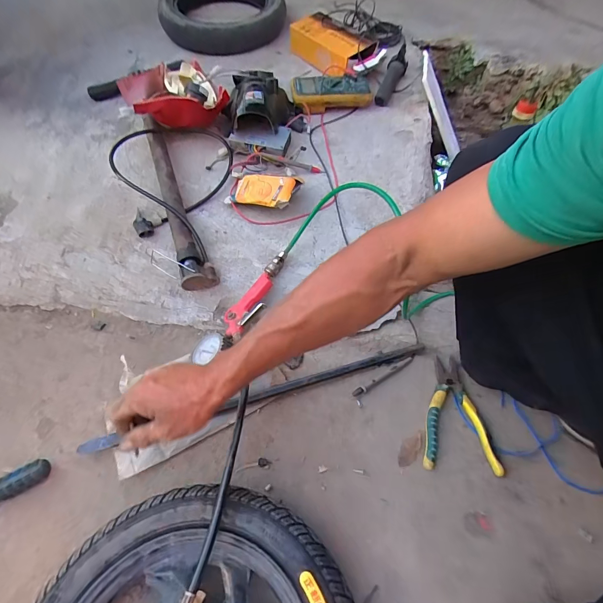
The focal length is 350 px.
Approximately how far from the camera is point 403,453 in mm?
524

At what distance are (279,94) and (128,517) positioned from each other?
837 mm

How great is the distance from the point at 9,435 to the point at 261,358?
437mm

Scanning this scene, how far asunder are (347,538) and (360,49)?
1090 millimetres

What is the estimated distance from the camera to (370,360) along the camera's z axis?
23.72 inches

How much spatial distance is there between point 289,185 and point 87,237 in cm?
41.8

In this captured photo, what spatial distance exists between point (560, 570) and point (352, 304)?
0.445 m

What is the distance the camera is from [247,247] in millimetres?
678

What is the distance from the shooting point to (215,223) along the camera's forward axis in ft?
2.328

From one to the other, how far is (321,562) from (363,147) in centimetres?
77.2

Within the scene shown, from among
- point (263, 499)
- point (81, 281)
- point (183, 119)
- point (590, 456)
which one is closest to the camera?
point (263, 499)

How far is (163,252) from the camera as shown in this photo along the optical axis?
687 millimetres

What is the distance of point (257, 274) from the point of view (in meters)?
0.649

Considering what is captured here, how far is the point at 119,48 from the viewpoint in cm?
104.9

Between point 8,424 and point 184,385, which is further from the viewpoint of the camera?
point 8,424

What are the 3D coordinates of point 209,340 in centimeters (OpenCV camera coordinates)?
(-15.4, 6.5, 58.6)

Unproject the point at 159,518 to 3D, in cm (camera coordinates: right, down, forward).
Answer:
(-16.6, 25.3, 40.9)

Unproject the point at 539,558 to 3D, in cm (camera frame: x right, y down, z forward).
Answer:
(30.8, 33.3, 45.4)

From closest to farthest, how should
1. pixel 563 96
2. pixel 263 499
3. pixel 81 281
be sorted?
pixel 263 499 → pixel 81 281 → pixel 563 96

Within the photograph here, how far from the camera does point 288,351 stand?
0.379m

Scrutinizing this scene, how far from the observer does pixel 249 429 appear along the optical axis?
0.541 m

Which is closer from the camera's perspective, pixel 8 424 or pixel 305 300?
pixel 305 300
